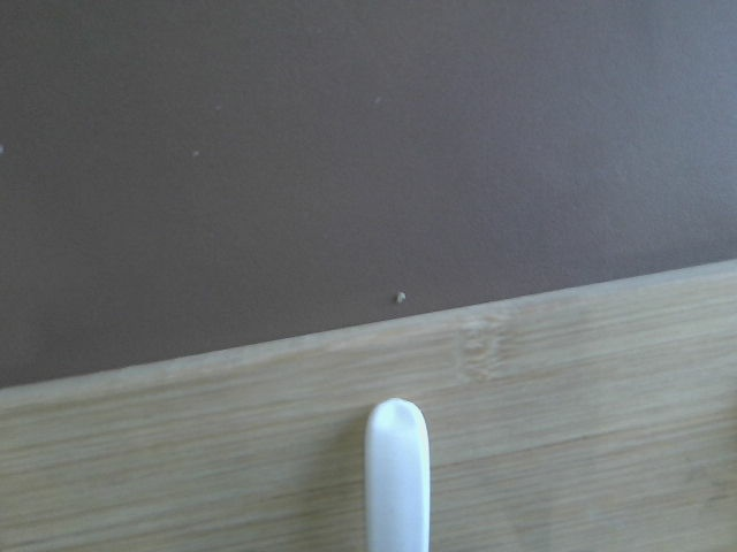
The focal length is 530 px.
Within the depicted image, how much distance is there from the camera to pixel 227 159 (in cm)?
15.9

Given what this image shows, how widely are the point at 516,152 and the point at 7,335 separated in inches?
6.46

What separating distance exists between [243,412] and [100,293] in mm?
57

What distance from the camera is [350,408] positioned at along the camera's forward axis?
150 mm

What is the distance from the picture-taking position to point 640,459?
0.158 metres

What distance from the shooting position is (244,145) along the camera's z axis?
159 millimetres

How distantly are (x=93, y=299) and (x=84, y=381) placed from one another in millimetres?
25

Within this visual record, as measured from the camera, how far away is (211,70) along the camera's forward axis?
0.515 feet

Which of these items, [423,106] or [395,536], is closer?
[395,536]

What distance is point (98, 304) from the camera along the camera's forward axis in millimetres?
160

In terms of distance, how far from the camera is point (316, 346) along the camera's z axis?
0.491 feet

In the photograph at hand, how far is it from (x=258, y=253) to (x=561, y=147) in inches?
3.92

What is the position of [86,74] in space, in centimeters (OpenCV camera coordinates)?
(-8.2, -5.8, 15.4)

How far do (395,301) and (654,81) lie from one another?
107 millimetres

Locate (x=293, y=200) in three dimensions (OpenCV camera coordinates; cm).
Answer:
(-2.3, -2.2, 16.2)

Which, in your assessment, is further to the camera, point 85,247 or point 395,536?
point 85,247

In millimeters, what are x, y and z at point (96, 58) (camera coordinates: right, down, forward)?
(-79, -63, 154)

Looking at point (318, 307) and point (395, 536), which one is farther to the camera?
point (318, 307)

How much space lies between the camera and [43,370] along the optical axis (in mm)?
160

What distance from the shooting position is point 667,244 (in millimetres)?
172

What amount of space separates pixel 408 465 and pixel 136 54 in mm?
139
